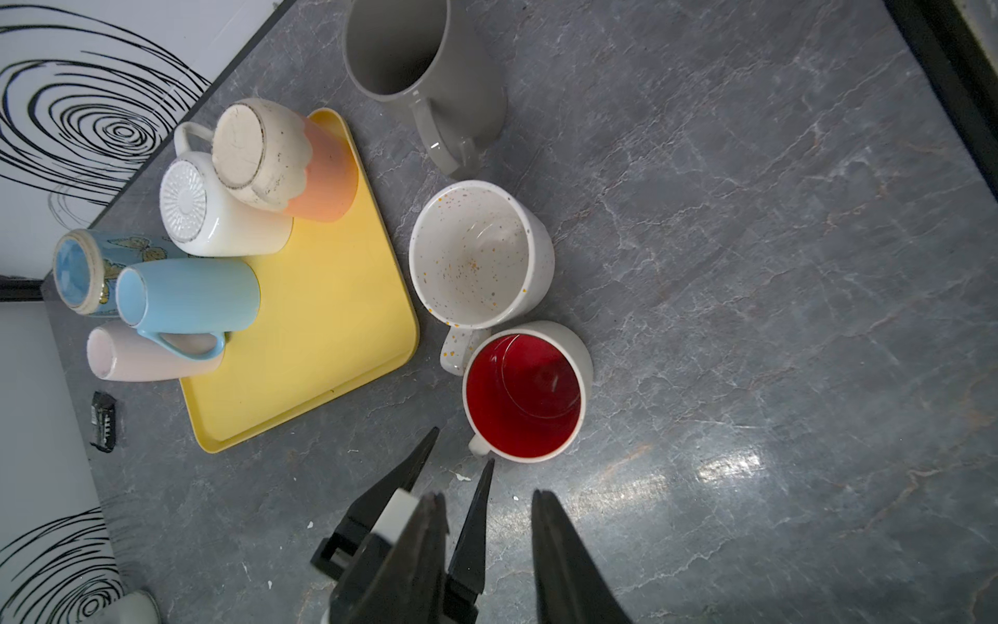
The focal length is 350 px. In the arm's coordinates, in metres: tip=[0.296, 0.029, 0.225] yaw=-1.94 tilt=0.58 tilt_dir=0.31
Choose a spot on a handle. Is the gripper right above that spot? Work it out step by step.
Handle: pixel (462, 341)
Spot straight below the gripper: (581, 367)
Error right in the picture ≈ -0.070 m
Error up in the picture ≈ 0.026 m
Picture right, in the arm's axes = (cos(yaw), sin(yaw)) = (cos(-1.94), sin(-1.94)) = (-0.361, -0.933)
Picture up, in the arm's axes = (-sin(yaw), cos(yaw)) = (0.933, -0.361)
Move = error right * picture right + error up * picture up = -0.070 * (-0.361, -0.933) + 0.026 * (0.933, -0.361) = (0.050, 0.056) m
New position = tip + move = (0.296, 0.029) + (0.050, 0.056) = (0.346, 0.085) m
Distance to move = sqrt(0.050^2 + 0.056^2) = 0.075 m
Lined up (within 0.02 m)? 0.075 >= 0.02, so no
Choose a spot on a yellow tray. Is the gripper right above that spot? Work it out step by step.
Yellow tray: pixel (334, 330)
Spot straight below the gripper: (581, 367)
Error right in the picture ≈ -0.265 m
Error up in the picture ≈ 0.023 m
Picture right, in the arm's axes = (cos(yaw), sin(yaw)) = (cos(-1.94), sin(-1.94)) = (-0.361, -0.933)
Picture up, in the arm's axes = (-sin(yaw), cos(yaw)) = (0.933, -0.361)
Move = error right * picture right + error up * picture up = -0.265 * (-0.361, -0.933) + 0.023 * (0.933, -0.361) = (0.117, 0.239) m
New position = tip + move = (0.296, 0.029) + (0.117, 0.239) = (0.413, 0.268) m
Distance to move = sqrt(0.117^2 + 0.239^2) = 0.266 m
Lined up (within 0.02 m)? 0.266 >= 0.02, so no
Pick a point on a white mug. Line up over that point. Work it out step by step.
White mug: pixel (213, 226)
Spot straight below the gripper: (581, 367)
Error right in the picture ≈ -0.324 m
Error up in the picture ≈ 0.120 m
Picture right, in the arm's axes = (cos(yaw), sin(yaw)) = (cos(-1.94), sin(-1.94)) = (-0.361, -0.933)
Picture up, in the arm's axes = (-sin(yaw), cos(yaw)) = (0.933, -0.361)
Move = error right * picture right + error up * picture up = -0.324 * (-0.361, -0.933) + 0.120 * (0.933, -0.361) = (0.229, 0.259) m
New position = tip + move = (0.296, 0.029) + (0.229, 0.259) = (0.525, 0.288) m
Distance to move = sqrt(0.229^2 + 0.259^2) = 0.346 m
Lined up to begin with (within 0.02 m)? 0.346 >= 0.02, so no
